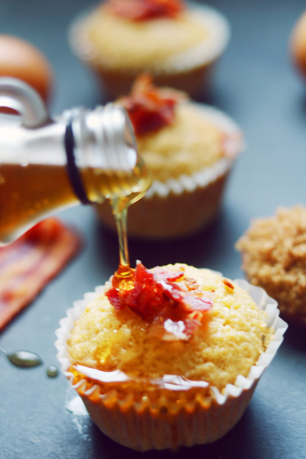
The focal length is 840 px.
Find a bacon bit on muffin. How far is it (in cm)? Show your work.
Pixel: (163, 301)
Edge pixels: (112, 286), (203, 316)
Apparent span = √((203 − 112)² + (316 − 286)²) = 96 px
True span ≈ 3.0 cm
Distance = focal length × true span ÷ apparent span = 840 × 3.0 ÷ 96 = 26.2 cm
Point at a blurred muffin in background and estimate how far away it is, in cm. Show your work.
Pixel: (177, 160)
Edge pixels: (173, 236), (180, 92)
Apparent span = √((180 − 173)² + (236 − 92)²) = 144 px
True span ≈ 6.3 cm
Distance = focal length × true span ÷ apparent span = 840 × 6.3 ÷ 144 = 36.8 cm
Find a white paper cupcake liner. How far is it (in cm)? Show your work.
Pixel: (187, 418)
Edge pixels: (86, 407), (268, 365)
Apparent span = √((268 − 86)² + (407 − 365)²) = 187 px
True span ≈ 5.9 cm
Distance = focal length × true span ÷ apparent span = 840 × 5.9 ÷ 187 = 26.5 cm
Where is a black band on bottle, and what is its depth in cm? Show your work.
Pixel: (74, 167)
Edge pixels: (67, 123), (82, 203)
Apparent span = √((82 − 67)² + (203 − 123)²) = 81 px
True span ≈ 2.4 cm
Distance = focal length × true span ÷ apparent span = 840 × 2.4 ÷ 81 = 24.9 cm
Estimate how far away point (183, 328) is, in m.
0.258
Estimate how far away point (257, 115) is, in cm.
46.8
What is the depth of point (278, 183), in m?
0.408
